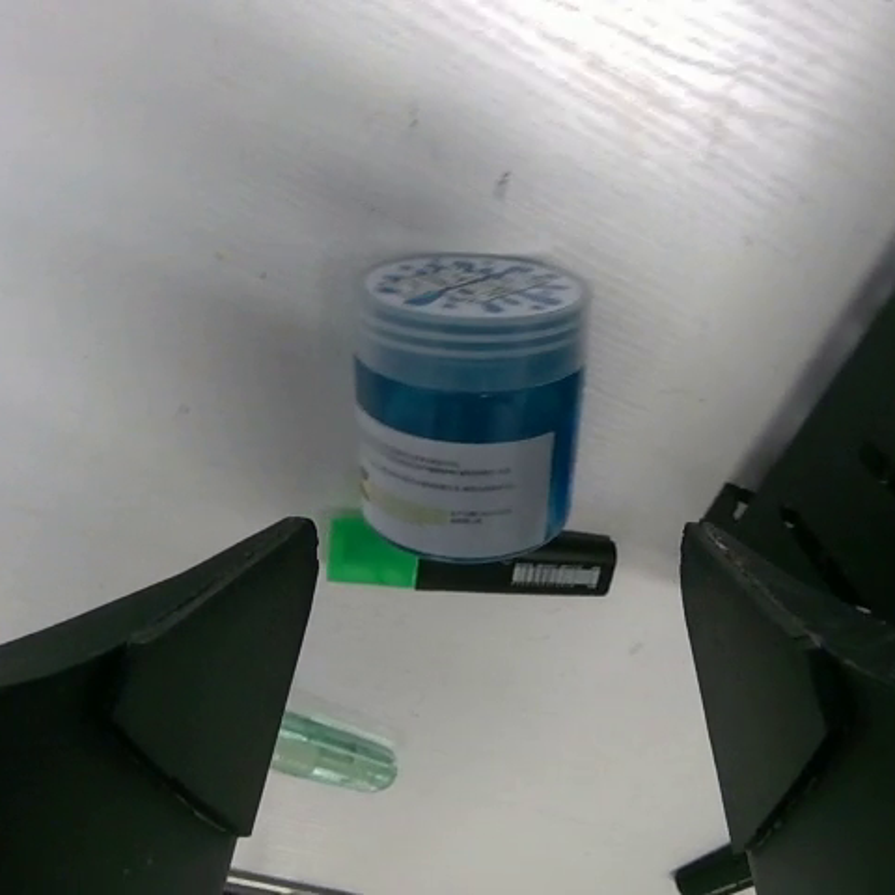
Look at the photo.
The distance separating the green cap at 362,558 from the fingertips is 123 millimeters.
